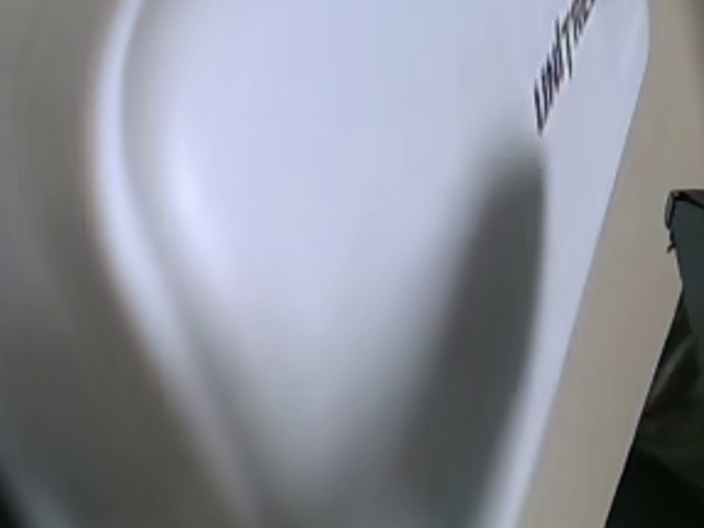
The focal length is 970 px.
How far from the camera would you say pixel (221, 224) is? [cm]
roughly 7.3 centimetres
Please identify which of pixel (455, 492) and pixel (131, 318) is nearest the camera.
pixel (131, 318)
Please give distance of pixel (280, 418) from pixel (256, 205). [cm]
roughly 1.8 centimetres
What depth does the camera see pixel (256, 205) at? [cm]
roughly 7.7 centimetres
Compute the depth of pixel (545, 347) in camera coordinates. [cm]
roughly 14.2 centimetres
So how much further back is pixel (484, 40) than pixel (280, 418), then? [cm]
roughly 4.3 centimetres
